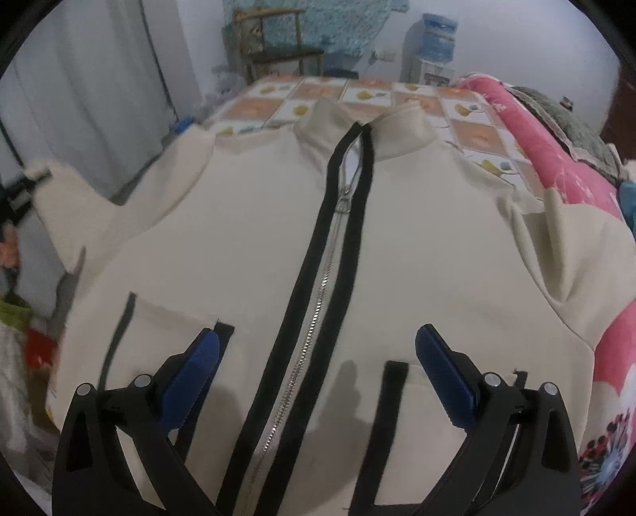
Prompt: Roughly how far is the surface at (479,261) from the surface at (257,462) in the actual scene?
[A] 232 millimetres [B] 453 millimetres
Response: A

Prompt: Tell me how far into the scene the surface at (257,462) sits, measured from the camera.
[A] 226 millimetres [B] 115 millimetres
Response: B

Prompt: From this vantage point, how far off is the surface at (310,384)?
[A] 93 millimetres [B] 148 millimetres [C] 377 millimetres [D] 237 millimetres
Response: B

Prompt: distance from camera to the surface at (305,189)?
[A] 422 millimetres [B] 233 millimetres
Response: B

Prompt: Could you estimate how far the surface at (262,412) is from the camera?
[A] 138 millimetres [B] 48 millimetres [C] 97 millimetres [D] 68 millimetres
Response: A

Prompt: Need depth of the surface at (322,133) from the camera.
[A] 95 millimetres [B] 155 millimetres [C] 58 millimetres [D] 254 millimetres
Response: D

Prompt: Estimate the distance between the camera and the surface at (469,253).
[A] 187 millimetres [B] 358 millimetres
Response: A

